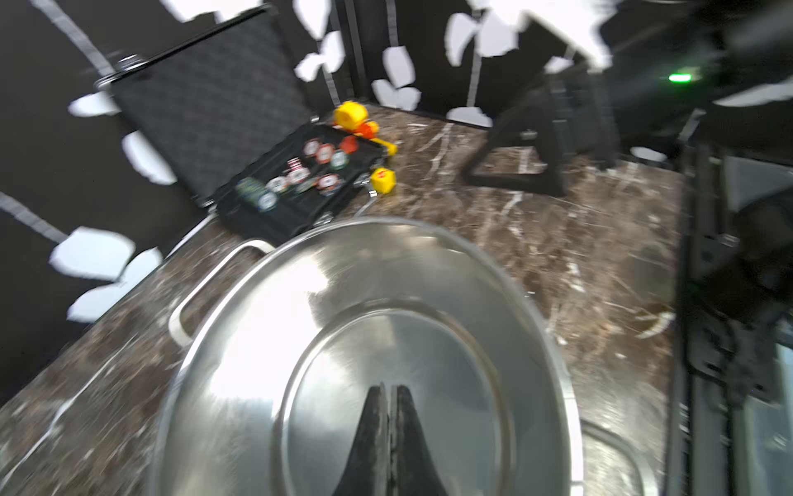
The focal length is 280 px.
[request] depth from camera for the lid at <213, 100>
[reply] 18.4 in
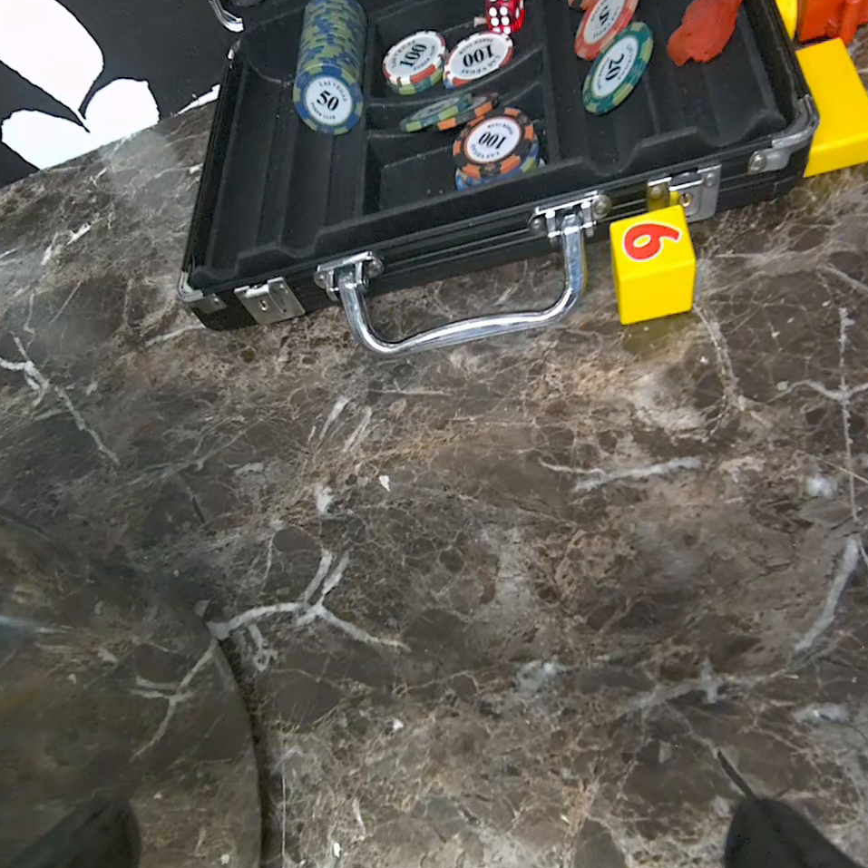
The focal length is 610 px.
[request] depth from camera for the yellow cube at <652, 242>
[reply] 9.1 in
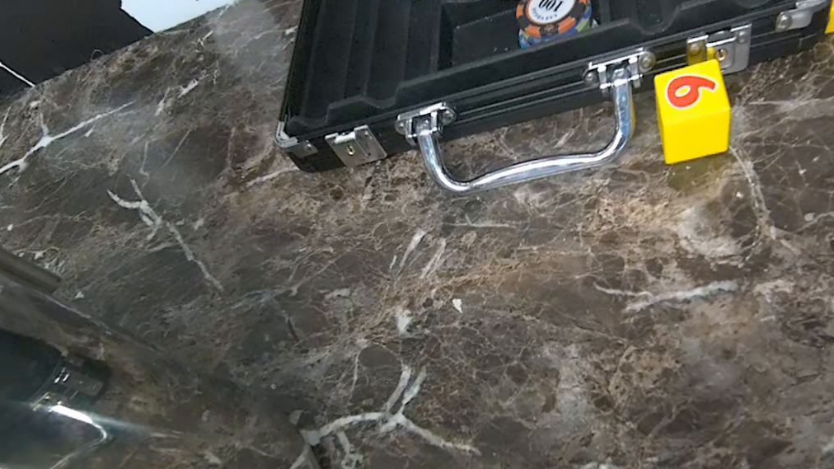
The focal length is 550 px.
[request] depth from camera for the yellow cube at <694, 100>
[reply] 9.2 in
